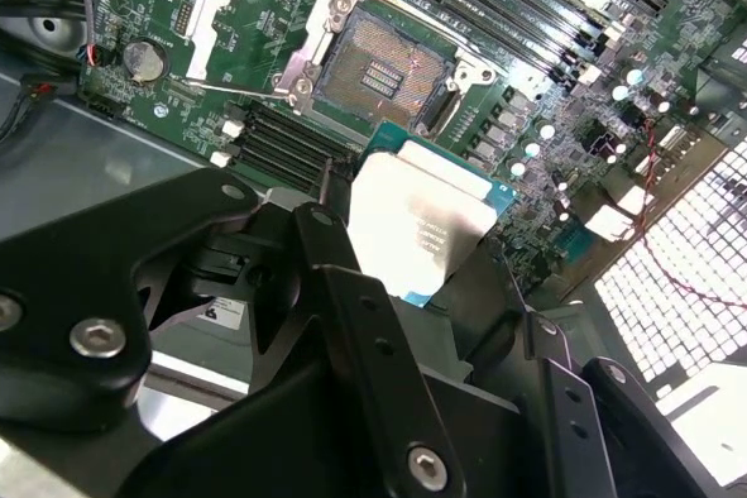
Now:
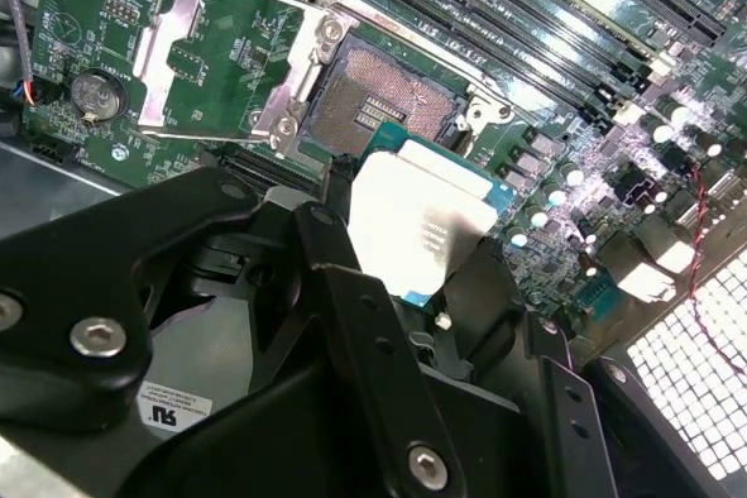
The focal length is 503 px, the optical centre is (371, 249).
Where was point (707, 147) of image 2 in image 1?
[657, 104]
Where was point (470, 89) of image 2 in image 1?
[457, 54]
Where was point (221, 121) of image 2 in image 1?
[248, 82]
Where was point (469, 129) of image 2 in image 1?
[457, 89]
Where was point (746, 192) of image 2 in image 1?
[691, 143]
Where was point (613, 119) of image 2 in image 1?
[578, 80]
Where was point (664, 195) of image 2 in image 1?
[623, 147]
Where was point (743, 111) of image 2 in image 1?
[689, 74]
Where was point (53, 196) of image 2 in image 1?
[104, 149]
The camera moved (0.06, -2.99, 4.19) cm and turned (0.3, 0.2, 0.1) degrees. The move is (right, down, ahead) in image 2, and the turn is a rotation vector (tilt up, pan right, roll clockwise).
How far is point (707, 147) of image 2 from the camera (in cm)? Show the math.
In image 1: (657, 104)
Lens distortion: small
Without the rotation = (657, 104) rotated by (-0.3, -0.2, -0.1) degrees = (654, 107)
Shift in x = 654 - 707 = -53 px
Pixels from centre = 654 - 371 = 283 px
Depth = (focal length · move right - pixels from centre · move ahead) / shift = (503 · 0.06 - 283 · 4.19) / (-53) = (30.18 - 1185.77) / (-53) = -1155.59 / (-53) = 21.8 cm
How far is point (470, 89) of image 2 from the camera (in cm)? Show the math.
In image 1: (457, 54)
Lens distortion: small
Without the rotation = (457, 54) rotated by (-0.3, -0.2, -0.1) degrees = (455, 57)
Shift in y = 57 - 89 = -32 px
Pixels from centre = 57 - 249 = -192 px
Depth = (focal length · move down - pixels from centre · move ahead) / shift = (503 · (-2.99) - (-192) · 4.19) / (-32) = (-1503.97 - (-804.48)) / (-32) = -699.49 / (-32) = 21.9 cm
